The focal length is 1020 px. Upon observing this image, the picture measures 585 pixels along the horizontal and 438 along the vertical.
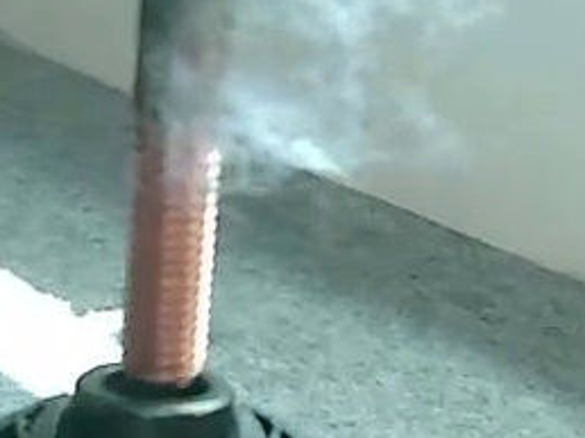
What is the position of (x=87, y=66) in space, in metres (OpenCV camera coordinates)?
(-0.134, -0.100, 0.662)

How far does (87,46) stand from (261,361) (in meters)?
0.338

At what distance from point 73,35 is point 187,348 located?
58.0cm

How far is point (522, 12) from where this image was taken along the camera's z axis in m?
0.483

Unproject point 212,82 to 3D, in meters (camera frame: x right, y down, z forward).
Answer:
(-0.008, -0.014, 0.103)

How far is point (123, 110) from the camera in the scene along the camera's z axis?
615 mm

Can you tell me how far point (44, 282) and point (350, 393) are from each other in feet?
0.443

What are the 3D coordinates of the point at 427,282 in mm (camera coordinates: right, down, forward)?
(61, 29, 473)

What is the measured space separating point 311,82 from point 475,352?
0.335m

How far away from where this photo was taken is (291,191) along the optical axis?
1.778 feet

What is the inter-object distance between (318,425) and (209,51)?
0.911 feet

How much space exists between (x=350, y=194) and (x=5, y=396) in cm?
25.3

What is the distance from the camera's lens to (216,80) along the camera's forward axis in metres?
0.103

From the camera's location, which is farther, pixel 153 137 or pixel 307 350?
pixel 307 350

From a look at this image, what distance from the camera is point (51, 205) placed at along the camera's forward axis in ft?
1.587

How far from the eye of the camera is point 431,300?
1.502ft

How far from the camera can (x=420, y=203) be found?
0.542 meters

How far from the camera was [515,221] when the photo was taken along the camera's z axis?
0.514 meters

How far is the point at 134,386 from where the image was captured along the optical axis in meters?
0.114
